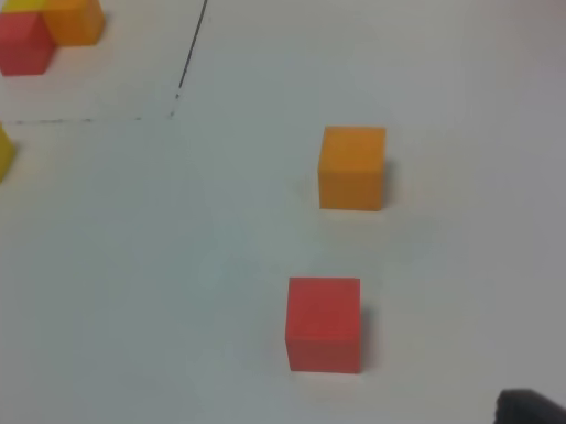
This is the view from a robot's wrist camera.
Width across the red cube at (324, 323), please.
4.1 centimeters
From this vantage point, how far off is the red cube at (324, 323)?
36.6 centimeters
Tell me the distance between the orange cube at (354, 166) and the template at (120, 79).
25.4 centimeters
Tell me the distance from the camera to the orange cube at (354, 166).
42.9 centimeters
